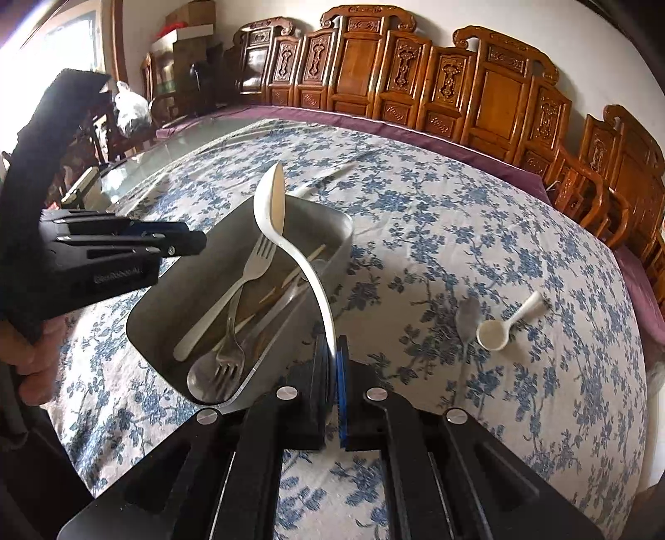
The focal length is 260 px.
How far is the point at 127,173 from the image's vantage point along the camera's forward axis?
466mm

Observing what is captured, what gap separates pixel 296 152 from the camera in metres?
0.464

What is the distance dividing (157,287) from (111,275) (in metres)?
0.117

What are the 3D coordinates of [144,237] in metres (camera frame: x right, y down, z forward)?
(-0.107, -0.025, 0.117)

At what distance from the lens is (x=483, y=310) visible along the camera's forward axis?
0.237m

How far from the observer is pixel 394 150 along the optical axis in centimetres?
49.4

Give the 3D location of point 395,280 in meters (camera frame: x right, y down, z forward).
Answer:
(0.066, 0.000, 0.259)

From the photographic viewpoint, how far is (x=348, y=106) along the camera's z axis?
108.5cm

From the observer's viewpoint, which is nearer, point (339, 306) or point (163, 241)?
point (163, 241)

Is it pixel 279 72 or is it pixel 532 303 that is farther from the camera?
pixel 279 72

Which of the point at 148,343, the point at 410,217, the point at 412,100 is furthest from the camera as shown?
the point at 412,100

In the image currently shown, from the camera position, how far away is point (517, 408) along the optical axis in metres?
0.167

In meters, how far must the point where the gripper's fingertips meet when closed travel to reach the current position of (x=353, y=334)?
0.092

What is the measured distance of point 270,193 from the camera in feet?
0.472

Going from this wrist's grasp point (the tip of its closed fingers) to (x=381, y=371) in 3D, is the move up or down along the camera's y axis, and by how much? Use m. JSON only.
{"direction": "down", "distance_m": 0.038}

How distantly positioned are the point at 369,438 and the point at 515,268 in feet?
1.069

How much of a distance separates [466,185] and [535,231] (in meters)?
0.159

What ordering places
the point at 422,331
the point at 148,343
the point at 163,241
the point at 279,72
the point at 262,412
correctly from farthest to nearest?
the point at 279,72 → the point at 422,331 → the point at 148,343 → the point at 163,241 → the point at 262,412

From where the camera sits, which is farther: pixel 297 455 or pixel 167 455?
pixel 297 455

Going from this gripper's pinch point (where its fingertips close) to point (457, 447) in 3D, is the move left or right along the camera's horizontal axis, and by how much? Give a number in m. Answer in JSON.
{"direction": "right", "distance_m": 0.033}

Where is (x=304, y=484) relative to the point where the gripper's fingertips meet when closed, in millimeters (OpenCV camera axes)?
(-20, 108, 8)

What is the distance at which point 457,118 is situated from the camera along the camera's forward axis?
0.871 metres

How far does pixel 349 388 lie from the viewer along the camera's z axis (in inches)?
3.34

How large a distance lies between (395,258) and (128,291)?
0.830ft

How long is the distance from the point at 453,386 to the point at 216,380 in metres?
0.194

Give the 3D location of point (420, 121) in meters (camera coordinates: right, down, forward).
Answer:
(0.412, -0.736, 0.964)

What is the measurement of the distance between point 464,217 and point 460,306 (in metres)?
0.174
